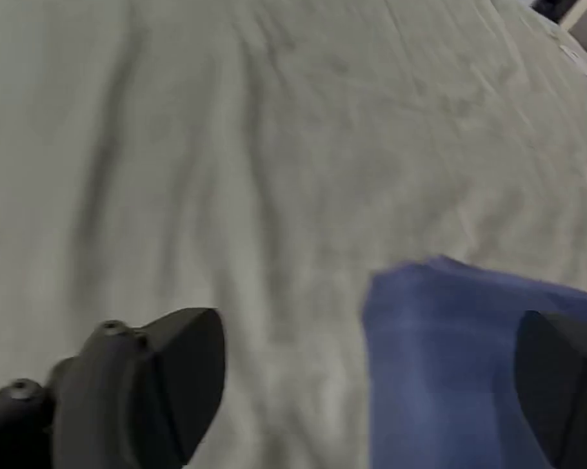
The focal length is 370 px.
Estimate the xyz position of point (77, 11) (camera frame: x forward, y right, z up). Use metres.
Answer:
(0.251, -0.202, 0.176)

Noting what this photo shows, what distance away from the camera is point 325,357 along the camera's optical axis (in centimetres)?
19.6

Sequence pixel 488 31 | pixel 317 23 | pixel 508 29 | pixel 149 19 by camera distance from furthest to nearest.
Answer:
pixel 508 29 > pixel 488 31 > pixel 317 23 > pixel 149 19

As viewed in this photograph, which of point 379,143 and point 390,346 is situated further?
point 379,143

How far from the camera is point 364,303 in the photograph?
8.57 inches

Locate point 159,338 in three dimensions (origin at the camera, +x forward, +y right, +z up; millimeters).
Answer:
(86, -33, -26)

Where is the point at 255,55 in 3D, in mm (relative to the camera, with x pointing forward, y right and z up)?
(294, -38, 153)

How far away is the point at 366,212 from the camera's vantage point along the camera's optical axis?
0.823 ft

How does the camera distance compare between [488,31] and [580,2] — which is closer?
[488,31]

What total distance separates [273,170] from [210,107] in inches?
2.63

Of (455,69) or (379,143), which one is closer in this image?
(379,143)

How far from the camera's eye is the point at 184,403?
0.085 meters

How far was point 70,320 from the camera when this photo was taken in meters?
0.160

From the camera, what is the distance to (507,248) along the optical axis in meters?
0.278

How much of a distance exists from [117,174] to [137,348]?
153mm

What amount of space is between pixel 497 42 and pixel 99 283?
0.703m

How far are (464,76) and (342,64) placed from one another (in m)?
0.198

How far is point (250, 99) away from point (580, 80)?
2.767 ft

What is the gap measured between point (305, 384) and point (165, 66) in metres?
0.237

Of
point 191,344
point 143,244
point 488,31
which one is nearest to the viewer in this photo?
point 191,344

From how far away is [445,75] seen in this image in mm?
392

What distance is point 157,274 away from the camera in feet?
0.612

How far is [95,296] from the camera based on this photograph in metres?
0.170
